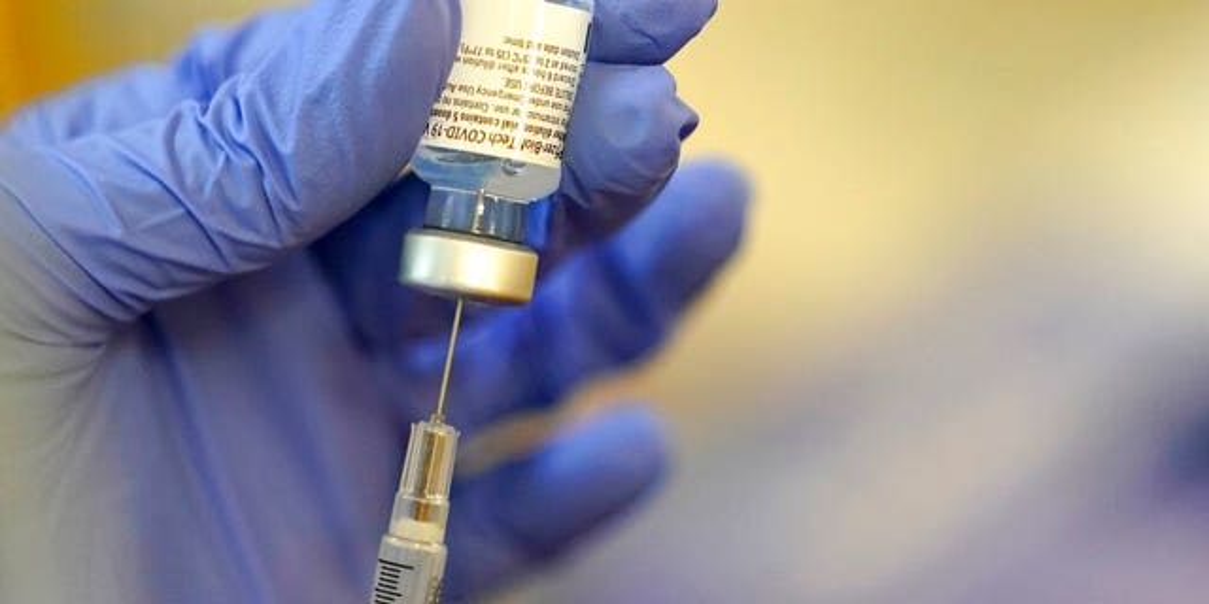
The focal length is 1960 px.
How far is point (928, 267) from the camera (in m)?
0.25
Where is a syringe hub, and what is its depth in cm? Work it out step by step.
Pixel: (425, 484)
Endpoints: (416, 540), (437, 423)
Size in the image = sqrt((437 - 416)^2 + (540 - 423)^2) = 119 px
Real size ≈ 1.1 cm
Distance = focal length * real size / size in the image = 1960 * 1.1 / 119 = 18.1 cm
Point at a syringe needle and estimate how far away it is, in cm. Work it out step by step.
Pixel: (448, 367)
Endpoints: (437, 421), (459, 299)
Size in the image = sqrt((459 - 437)^2 + (421 - 299)^2) = 124 px
Real size ≈ 1.2 cm
Distance = focal length * real size / size in the image = 1960 * 1.2 / 124 = 19.0 cm
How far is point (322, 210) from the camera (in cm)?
19.0
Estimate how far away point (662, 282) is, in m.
0.23
